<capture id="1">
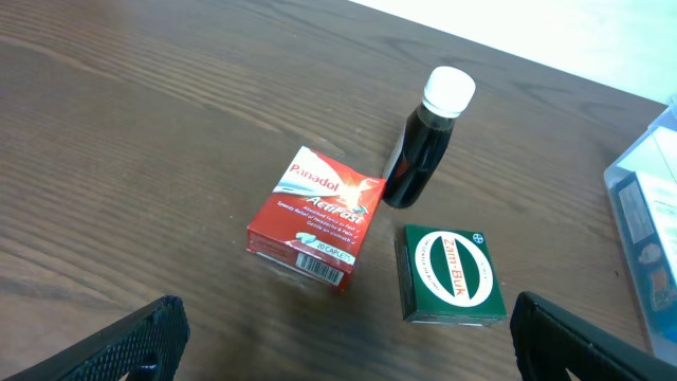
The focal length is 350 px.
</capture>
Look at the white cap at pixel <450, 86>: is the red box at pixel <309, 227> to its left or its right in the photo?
Left.
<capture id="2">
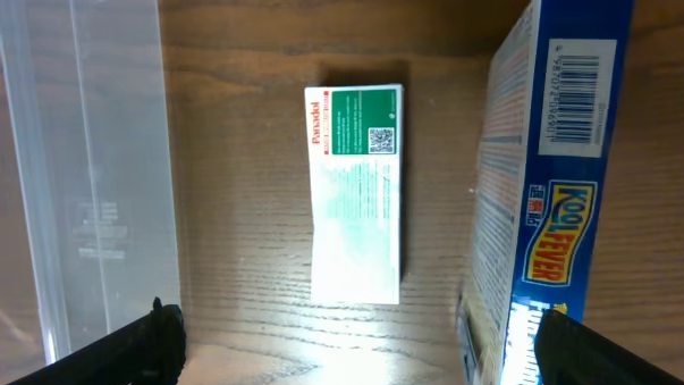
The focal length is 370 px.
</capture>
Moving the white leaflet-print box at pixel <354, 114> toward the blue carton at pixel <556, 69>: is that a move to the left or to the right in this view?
Right.
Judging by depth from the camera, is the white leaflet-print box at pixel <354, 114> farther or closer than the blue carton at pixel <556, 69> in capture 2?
Farther.
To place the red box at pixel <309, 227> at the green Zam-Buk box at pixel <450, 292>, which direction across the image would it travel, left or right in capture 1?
Right.
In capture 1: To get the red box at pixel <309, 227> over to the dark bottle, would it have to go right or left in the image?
Right.
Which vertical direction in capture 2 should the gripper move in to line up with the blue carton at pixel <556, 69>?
Up.
